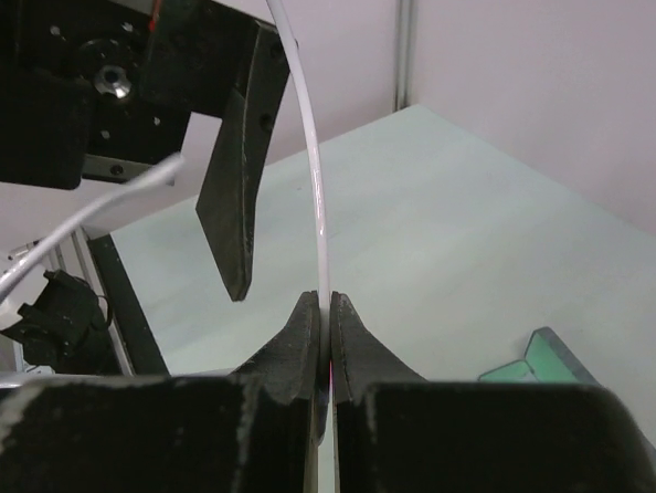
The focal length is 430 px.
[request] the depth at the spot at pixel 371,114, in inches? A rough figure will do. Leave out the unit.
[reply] 39
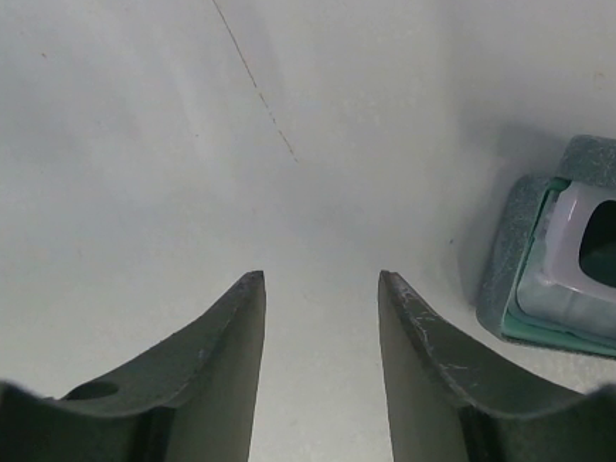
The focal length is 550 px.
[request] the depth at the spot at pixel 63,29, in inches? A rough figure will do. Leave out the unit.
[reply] 6
